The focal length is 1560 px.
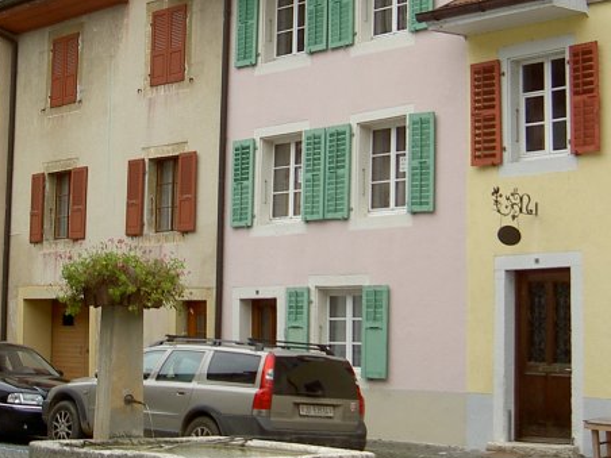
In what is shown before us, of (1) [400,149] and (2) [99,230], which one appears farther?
(2) [99,230]

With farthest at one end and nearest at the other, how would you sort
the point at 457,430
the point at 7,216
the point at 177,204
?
the point at 7,216 → the point at 177,204 → the point at 457,430

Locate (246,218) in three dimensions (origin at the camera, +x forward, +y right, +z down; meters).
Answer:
(23.79, -0.90, -0.17)

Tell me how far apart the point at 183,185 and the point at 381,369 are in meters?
5.51

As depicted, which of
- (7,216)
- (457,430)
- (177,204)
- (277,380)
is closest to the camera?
(277,380)

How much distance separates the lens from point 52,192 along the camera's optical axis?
95.3ft

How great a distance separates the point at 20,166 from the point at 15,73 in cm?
191

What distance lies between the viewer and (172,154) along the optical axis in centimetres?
2567

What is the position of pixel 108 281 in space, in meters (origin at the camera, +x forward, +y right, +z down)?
(13.94, -1.76, 0.47)

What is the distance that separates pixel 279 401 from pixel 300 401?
0.30 meters

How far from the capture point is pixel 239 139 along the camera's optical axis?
2416 centimetres

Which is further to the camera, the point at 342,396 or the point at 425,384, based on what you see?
the point at 425,384

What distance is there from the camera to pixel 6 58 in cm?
3039

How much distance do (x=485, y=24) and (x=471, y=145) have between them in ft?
5.19

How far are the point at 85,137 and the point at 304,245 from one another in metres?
6.84

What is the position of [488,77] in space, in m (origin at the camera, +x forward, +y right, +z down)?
(20.01, 2.34, -1.93)

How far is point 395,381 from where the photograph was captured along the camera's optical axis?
836 inches

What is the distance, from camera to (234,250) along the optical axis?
24039mm

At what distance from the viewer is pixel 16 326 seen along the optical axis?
2956 cm

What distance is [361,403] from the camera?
17.7 metres

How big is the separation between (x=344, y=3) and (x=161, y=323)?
656 centimetres

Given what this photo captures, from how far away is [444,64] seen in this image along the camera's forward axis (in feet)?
68.3

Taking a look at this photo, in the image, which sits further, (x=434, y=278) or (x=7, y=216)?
(x=7, y=216)
